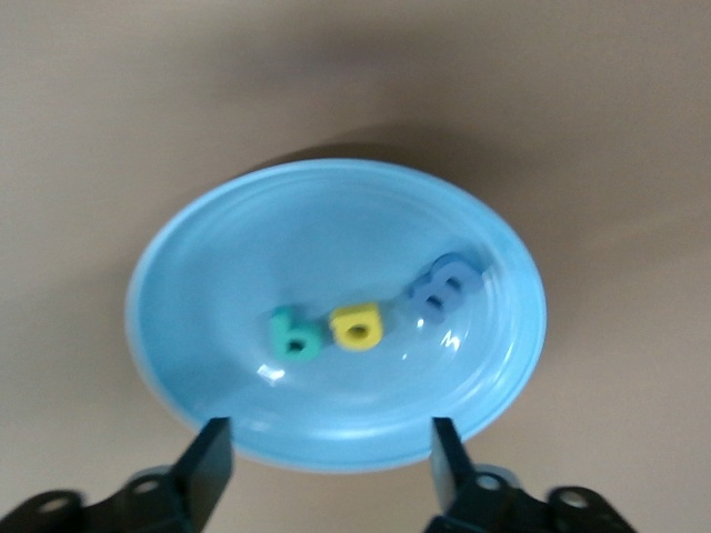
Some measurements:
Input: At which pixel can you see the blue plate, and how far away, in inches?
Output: <222, 243>, 8 in
